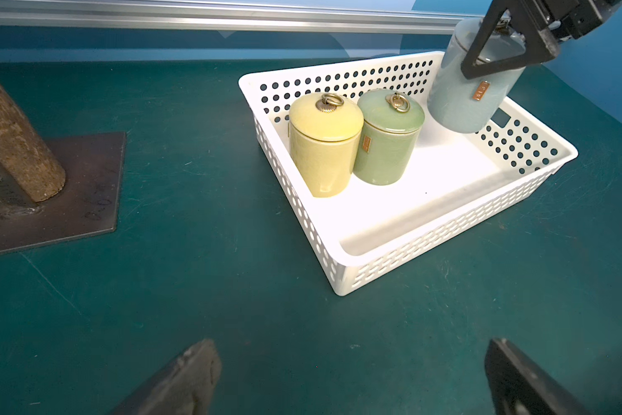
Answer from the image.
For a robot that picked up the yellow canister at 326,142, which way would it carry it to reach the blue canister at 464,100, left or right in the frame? right
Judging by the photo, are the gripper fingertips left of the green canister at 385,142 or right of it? left
